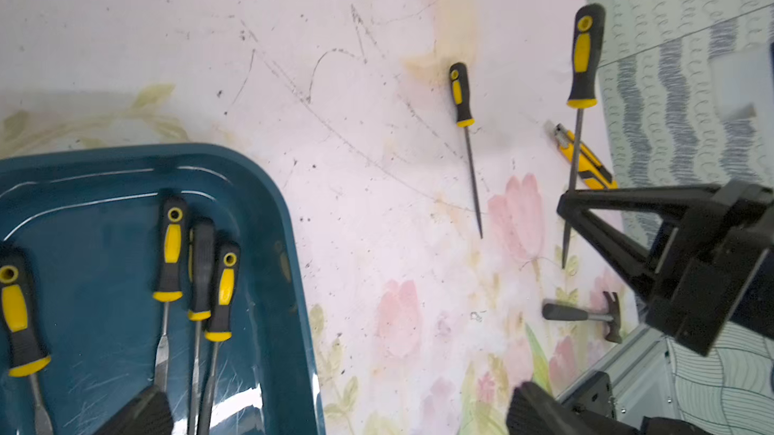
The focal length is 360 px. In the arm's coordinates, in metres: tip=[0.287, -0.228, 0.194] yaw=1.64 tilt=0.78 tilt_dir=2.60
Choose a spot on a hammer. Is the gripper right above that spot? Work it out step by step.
Hammer: pixel (555, 311)
Spot straight below the gripper: (216, 318)
Offset right in the picture ~ 0.406 m
Offset up in the picture ~ -0.025 m
Picture right, in the arm's axes = (cos(yaw), sin(yaw)) = (cos(1.64), sin(1.64)) = (-0.069, 0.998)
Picture up, in the arm's axes = (-sin(yaw), cos(yaw)) = (-0.998, -0.069)
Move = offset right * picture right + offset up * picture up = 0.406 * (-0.069, 0.998) + (-0.025) * (-0.998, -0.069) = (-0.003, 0.407) m
New position = tip + move = (0.287, -0.228) + (-0.003, 0.407) = (0.284, 0.179) m
Distance to move = sqrt((-0.003)**2 + 0.407**2) = 0.407 m
Lined up (within 0.02 m)? 0.407 >= 0.02, so no
